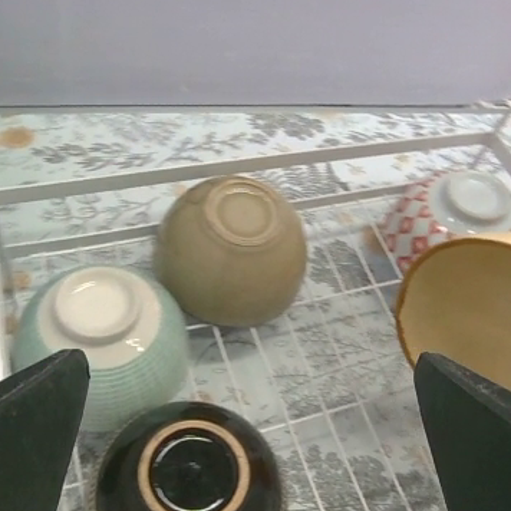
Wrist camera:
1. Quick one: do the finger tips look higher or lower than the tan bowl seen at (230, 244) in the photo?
lower
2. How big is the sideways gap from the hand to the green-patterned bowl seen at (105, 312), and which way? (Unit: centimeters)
left: 8.4 centimeters
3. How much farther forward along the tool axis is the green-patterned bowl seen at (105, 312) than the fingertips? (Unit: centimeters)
11.3 centimeters
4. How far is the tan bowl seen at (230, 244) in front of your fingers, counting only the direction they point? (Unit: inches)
6.6 inches
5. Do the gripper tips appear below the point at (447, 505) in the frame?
no
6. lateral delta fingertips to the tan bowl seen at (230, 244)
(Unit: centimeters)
left: 1.6 centimeters
